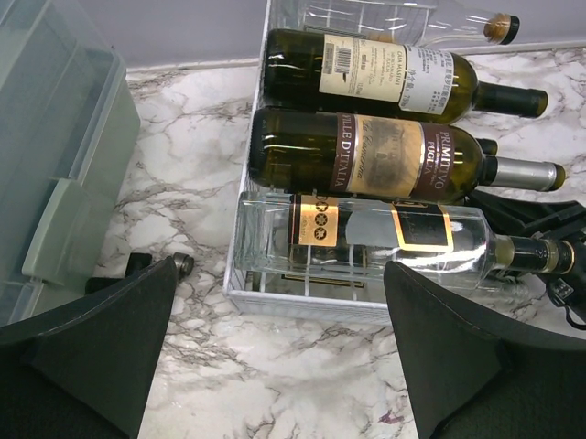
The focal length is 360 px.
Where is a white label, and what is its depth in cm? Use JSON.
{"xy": [430, 68], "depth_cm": 33.3}
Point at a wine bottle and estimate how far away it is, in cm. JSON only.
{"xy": [314, 70], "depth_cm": 32.8}
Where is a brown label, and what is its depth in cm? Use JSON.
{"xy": [434, 174], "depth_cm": 30.3}
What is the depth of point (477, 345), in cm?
7.3
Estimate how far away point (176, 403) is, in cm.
38.0
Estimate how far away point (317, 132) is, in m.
0.299
